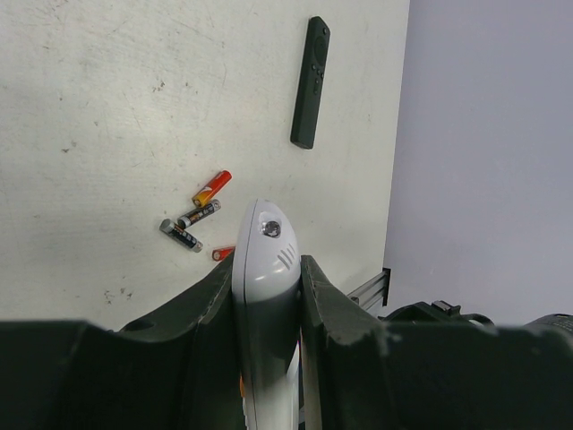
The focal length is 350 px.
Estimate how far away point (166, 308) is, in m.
0.086
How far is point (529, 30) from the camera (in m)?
0.663
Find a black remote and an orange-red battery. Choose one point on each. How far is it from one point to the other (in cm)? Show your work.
Black remote: pixel (305, 118), depth ≈ 40.9 cm
Orange-red battery: pixel (224, 176), depth ≈ 30.9 cm
Offset in the image plane ≈ 11.1 cm
Depth offset = 40.9 − 30.9 = 10.0 cm
Straight-line distance = √(offset in the image plane² + depth offset²) = √(11.1² + 10.0²) = 14.9 cm
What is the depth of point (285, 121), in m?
0.394
